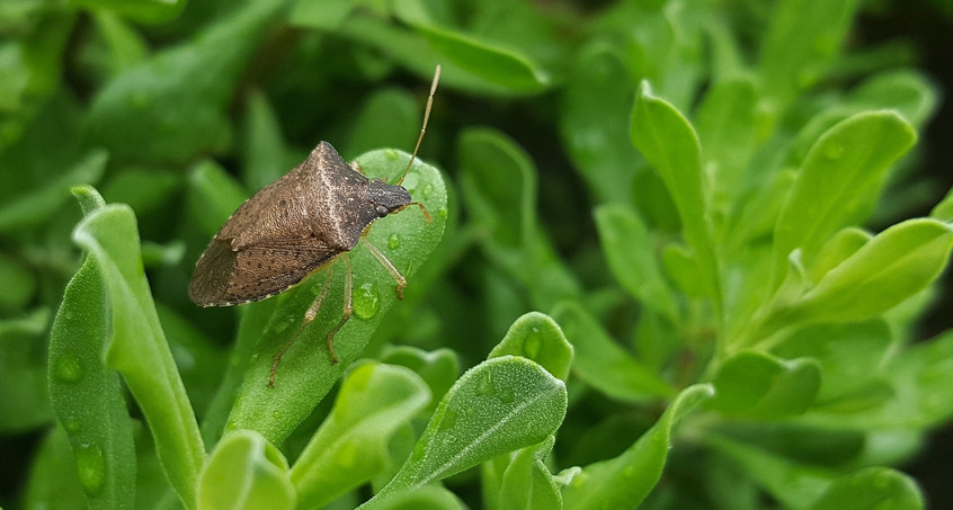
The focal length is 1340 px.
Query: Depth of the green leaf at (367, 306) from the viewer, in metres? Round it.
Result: Depth: 0.07 m.
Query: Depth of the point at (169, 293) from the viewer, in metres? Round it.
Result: Depth: 0.09 m.
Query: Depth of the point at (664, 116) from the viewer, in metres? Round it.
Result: Depth: 0.07 m.
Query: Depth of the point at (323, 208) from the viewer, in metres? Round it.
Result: Depth: 0.08 m.
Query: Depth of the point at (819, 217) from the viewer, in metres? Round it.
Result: Depth: 0.07 m.
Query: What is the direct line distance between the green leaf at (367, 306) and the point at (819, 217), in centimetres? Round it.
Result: approx 2 cm
